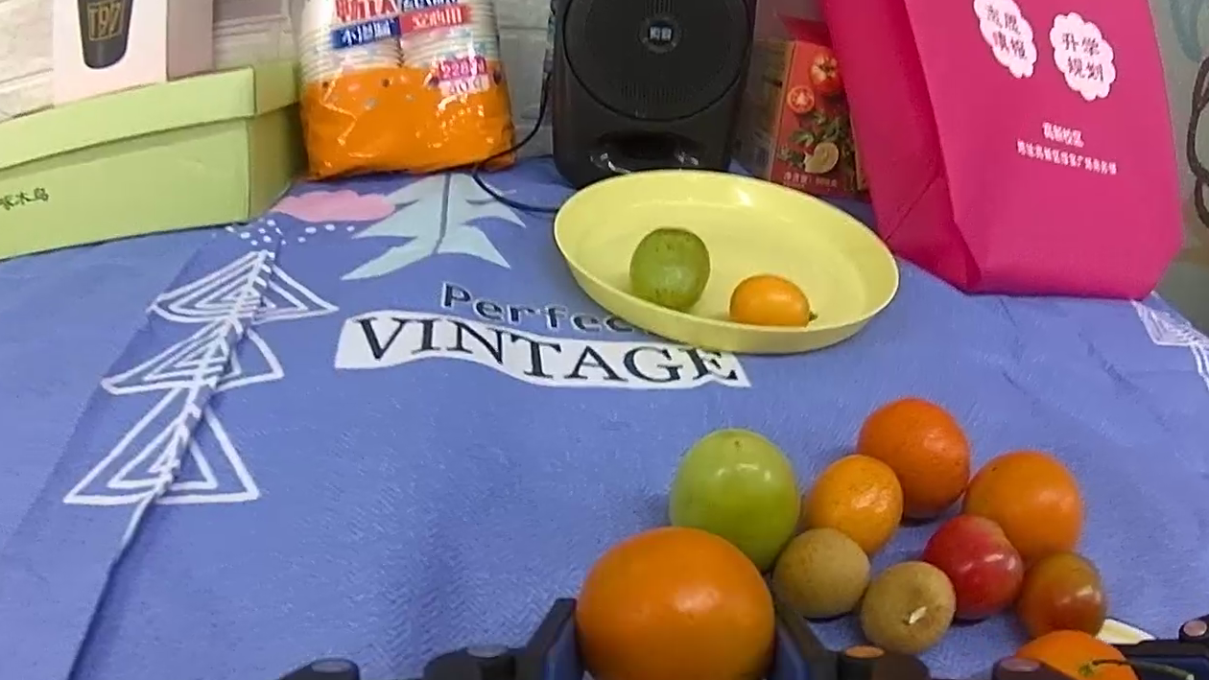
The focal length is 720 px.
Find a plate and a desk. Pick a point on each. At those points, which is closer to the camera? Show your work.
Plate: at (849, 272), depth: about 38.5 cm
Desk: at (360, 483), depth: about 20.9 cm
Comparison: 20.9 < 38.5
Closer: desk
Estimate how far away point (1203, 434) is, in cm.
32.5
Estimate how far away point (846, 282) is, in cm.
37.9
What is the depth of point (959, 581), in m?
0.189
